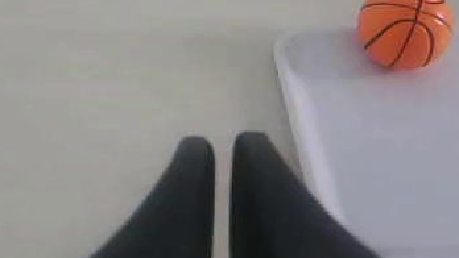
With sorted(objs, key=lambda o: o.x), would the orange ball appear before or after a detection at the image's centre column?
After

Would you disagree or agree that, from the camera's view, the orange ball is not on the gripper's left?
Agree

